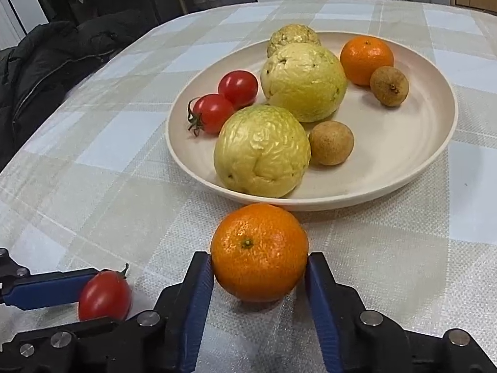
Q: Measured horizontally, which side edge of the photo is a shorter distance from the black jacket at column 57, row 54: left or right?
A: left
Q: Does the left side of the frame lie nearer to the small brown fruit at column 389, row 85 than the right side does?
A: no
Q: In a left-to-right scan of the image, is the black jacket at column 57, row 54 met after or before the midpoint?
A: before
Q: If the small brown fruit at column 389, row 85 tows the orange at column 259, row 244 behind it, which way is the pair heading in the image, right or left?
A: right
Q: If a photographer sorted just the orange at column 259, row 244 and the black jacket at column 57, row 54 into near and far layers, would the black jacket at column 57, row 54 go in the foreground or the background?
A: the background
Q: If the robot collected items in top-down order as shown in the photo, which of the orange at column 259, row 244 or the black jacket at column 57, row 54 would be collected later?
A: the orange
